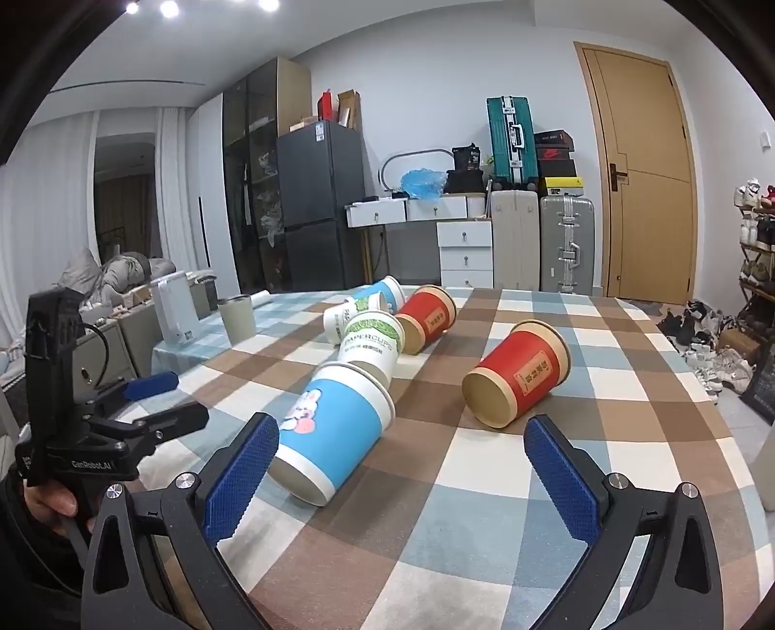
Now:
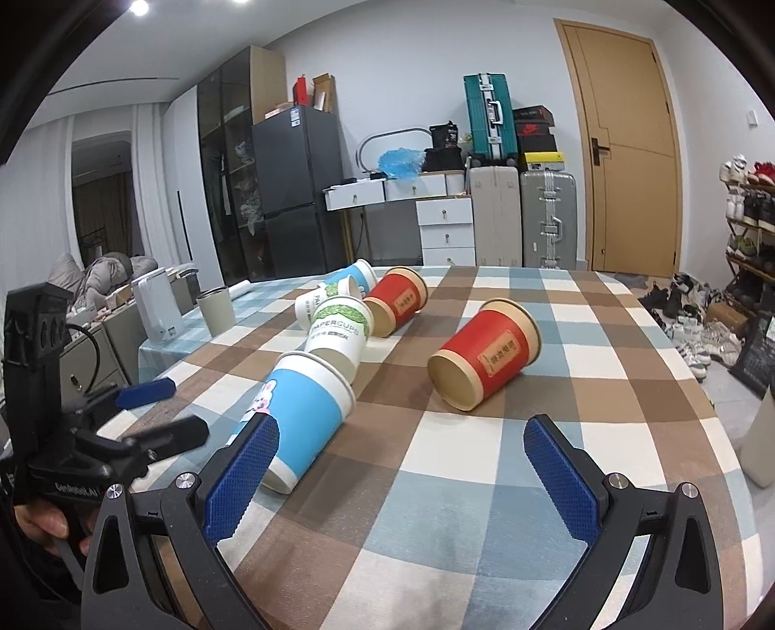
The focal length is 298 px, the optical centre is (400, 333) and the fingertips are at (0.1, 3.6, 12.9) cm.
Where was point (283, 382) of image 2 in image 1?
[327, 392]
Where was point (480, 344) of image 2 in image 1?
[516, 363]
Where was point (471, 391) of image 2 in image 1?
[506, 409]
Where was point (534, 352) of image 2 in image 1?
[564, 373]
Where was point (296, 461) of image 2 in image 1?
[336, 472]
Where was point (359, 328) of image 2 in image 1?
[392, 344]
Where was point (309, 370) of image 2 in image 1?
[353, 381]
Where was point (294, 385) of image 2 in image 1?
[338, 395]
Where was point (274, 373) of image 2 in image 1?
[315, 383]
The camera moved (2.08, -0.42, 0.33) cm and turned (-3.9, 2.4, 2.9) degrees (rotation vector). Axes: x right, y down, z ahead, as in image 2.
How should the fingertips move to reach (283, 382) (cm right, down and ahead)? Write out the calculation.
Same point in image 1: (327, 392)
Lens distortion: too large to triangulate
Depth by eye: about 18.6 cm
Right of the camera: about -7.8 cm
Down from the camera: about 3.3 cm
From the fingertips = (right, down, depth) - fingertips = (-7.8, 3.3, 18.6) - (0.1, 3.6, 12.9) = (-7.9, -0.3, 5.7) cm
If I closed now, would that point be between the fingertips? no
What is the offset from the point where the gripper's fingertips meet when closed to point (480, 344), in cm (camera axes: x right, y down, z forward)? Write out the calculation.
Same point in image 1: (516, 363)
Lens distortion: too large to triangulate
Depth by eye: about 22.4 cm
Right of the camera = (x - centre x) * depth / focal length = (480 - 400) * 22.4 / 298 = 6.0 cm
Down from the camera = (y - centre y) * depth / focal length = (344 - 333) * 22.4 / 298 = 0.8 cm
From the fingertips = (right, down, depth) - fingertips = (6.0, 0.8, 22.4) - (0.1, 3.6, 12.9) = (5.9, -2.8, 9.5) cm
If I closed now, would that point be between the fingertips? no
